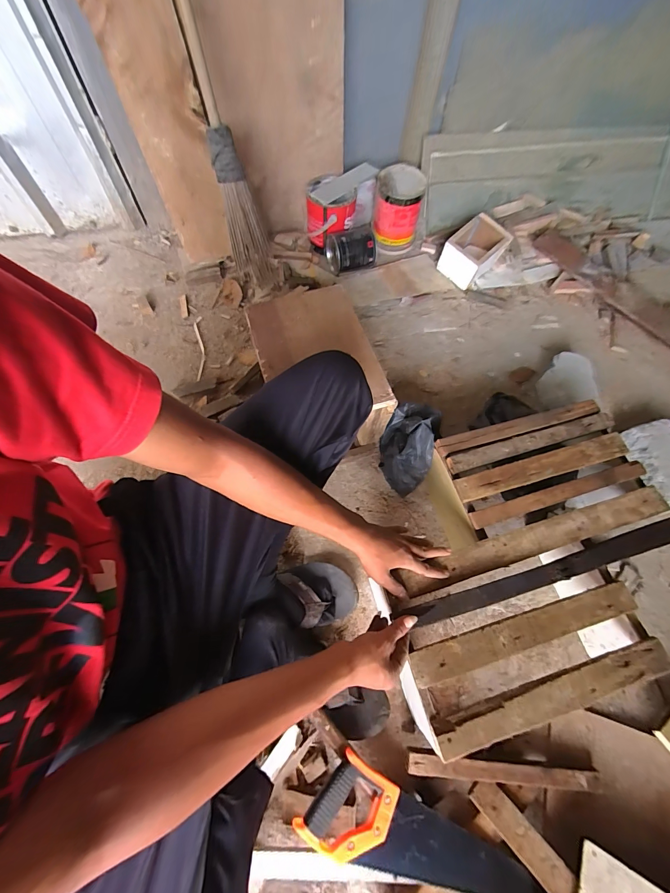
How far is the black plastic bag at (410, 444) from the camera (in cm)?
73.0
